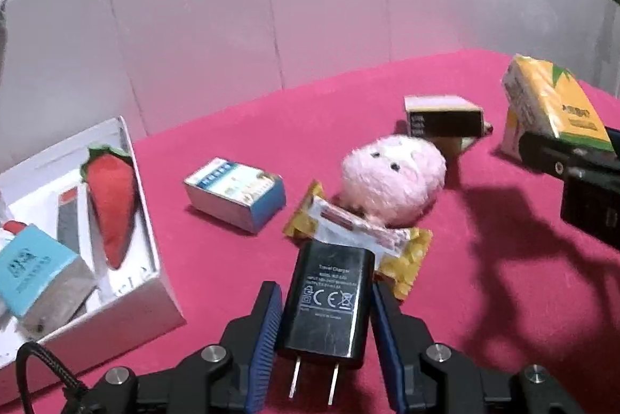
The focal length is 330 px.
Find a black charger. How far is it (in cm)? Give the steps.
Pixel: (327, 303)
Edge pixels: (284, 315), (367, 330)
Size in the image = √((367 − 284)² + (330 − 315)²) = 84 px
True size ≈ 2.7 cm
Distance from the camera = focal length × true size / size in the image = 330 × 2.7 / 84 = 10.6 cm
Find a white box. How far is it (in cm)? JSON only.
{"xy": [152, 299], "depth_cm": 13.8}
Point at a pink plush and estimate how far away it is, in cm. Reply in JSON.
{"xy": [392, 179], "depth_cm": 18.5}
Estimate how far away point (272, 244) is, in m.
0.20
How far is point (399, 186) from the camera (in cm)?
18.3
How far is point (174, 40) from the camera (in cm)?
32.3
